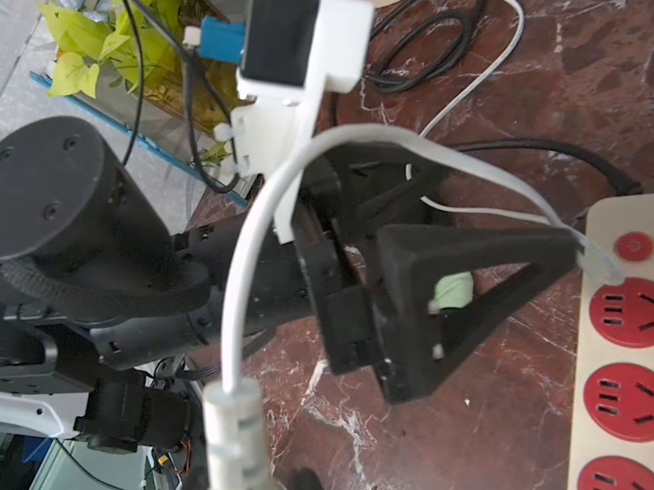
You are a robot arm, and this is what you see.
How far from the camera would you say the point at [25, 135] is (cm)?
~14.1 centimetres.
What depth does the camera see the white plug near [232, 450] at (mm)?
~65 millimetres.
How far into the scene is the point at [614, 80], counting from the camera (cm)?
~34.8 centimetres.
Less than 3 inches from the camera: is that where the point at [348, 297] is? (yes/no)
No.
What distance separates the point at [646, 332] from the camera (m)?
~0.258 metres.
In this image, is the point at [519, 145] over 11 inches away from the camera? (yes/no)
Yes.
